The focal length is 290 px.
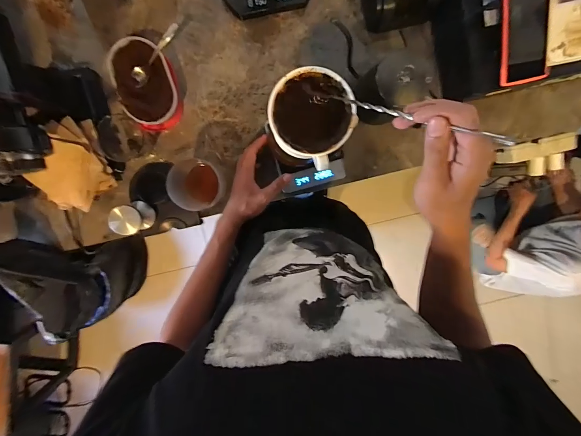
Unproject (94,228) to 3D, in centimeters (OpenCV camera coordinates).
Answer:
(-39.7, 2.1, 58.9)

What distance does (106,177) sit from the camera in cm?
54.4

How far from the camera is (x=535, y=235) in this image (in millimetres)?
1167

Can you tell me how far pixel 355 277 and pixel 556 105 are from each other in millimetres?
604

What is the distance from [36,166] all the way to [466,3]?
0.717 m

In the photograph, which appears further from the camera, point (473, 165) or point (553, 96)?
point (553, 96)

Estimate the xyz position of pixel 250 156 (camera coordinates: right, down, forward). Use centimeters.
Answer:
(-7.3, -11.1, 52.9)

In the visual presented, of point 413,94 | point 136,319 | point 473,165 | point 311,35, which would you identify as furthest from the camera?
point 136,319

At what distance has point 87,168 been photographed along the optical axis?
1.783 ft

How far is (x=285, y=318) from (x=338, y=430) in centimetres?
18.8

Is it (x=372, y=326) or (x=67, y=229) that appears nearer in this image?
(x=372, y=326)

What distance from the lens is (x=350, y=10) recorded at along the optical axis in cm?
56.3

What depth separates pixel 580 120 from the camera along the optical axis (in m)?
0.593

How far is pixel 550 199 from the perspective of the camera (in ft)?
4.173

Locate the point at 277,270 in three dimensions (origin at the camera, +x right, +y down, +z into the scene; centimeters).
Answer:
(-1.6, 6.5, 36.3)

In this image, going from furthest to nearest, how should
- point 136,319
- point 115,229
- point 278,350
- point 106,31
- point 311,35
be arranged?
point 136,319
point 106,31
point 311,35
point 115,229
point 278,350

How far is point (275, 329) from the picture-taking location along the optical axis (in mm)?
261

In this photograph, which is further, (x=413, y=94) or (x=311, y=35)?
(x=311, y=35)

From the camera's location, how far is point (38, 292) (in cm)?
54.8

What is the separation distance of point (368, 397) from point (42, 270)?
0.628 m

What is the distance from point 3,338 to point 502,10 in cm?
218.2

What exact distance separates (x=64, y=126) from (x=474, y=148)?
2.014 ft

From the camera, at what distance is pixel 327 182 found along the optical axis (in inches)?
23.20
